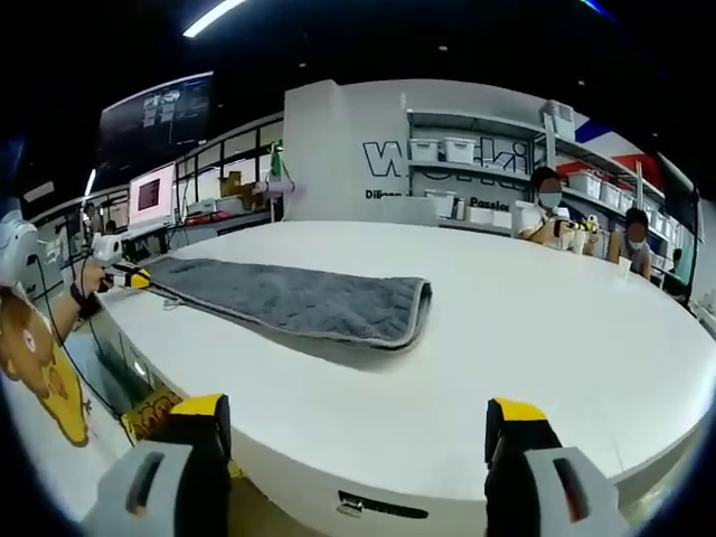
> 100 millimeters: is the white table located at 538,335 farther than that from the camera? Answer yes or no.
Yes
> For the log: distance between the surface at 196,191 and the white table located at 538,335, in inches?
235.1
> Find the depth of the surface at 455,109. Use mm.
2050
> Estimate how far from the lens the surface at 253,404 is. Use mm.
159
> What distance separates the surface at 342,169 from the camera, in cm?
270.3
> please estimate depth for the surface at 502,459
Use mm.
57
